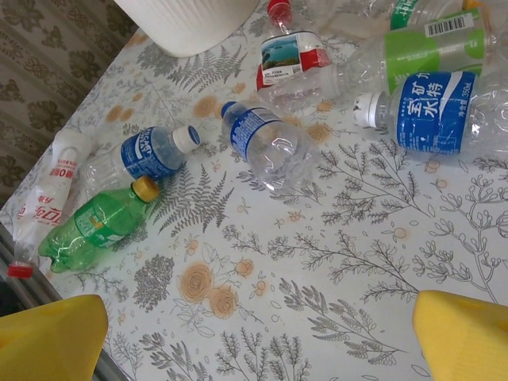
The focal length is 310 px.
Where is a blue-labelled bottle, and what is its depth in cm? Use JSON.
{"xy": [152, 154], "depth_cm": 36.5}
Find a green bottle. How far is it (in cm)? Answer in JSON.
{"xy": [113, 213], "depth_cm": 35.4}
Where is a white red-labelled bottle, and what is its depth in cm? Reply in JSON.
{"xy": [294, 49], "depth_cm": 36.3}
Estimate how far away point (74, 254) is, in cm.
36.4
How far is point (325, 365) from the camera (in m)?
0.237
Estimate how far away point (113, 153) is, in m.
0.384
